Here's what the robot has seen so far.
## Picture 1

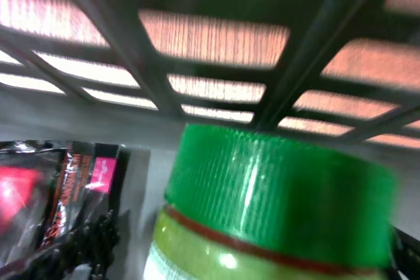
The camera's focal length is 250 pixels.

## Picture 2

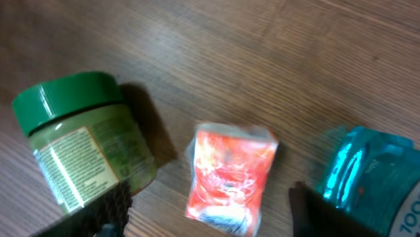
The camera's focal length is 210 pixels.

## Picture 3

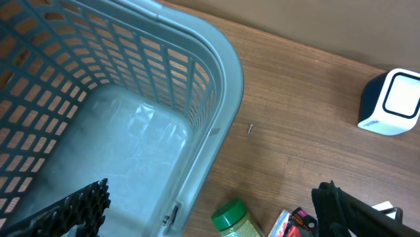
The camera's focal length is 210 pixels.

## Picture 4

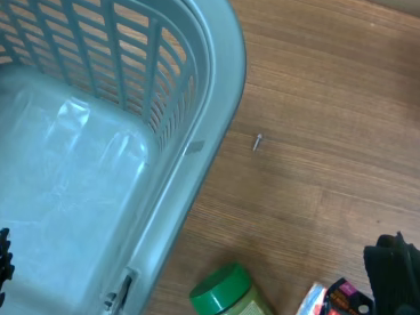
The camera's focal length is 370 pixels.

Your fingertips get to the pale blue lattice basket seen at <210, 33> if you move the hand 0.5 inches right, 1.2 inches up and 4.8 inches forward.
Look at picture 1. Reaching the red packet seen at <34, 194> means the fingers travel 3.1 inches left, 0.4 inches up and 0.4 inches forward.
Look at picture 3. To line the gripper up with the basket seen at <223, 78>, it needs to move 0.5 inches right.
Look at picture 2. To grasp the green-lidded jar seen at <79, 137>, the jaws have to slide left.
